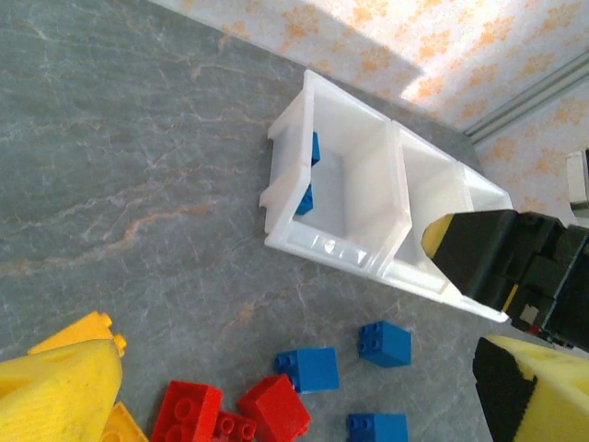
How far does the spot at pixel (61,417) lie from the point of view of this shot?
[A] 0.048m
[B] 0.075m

B

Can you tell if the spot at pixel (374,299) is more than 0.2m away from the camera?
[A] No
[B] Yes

B

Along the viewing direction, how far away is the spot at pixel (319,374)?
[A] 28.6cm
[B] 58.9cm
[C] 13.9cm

A

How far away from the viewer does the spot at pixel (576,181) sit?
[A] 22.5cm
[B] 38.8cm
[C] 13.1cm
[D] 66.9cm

A

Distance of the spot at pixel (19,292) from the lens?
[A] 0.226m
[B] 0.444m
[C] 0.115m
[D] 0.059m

A

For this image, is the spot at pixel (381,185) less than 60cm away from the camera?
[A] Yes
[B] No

A

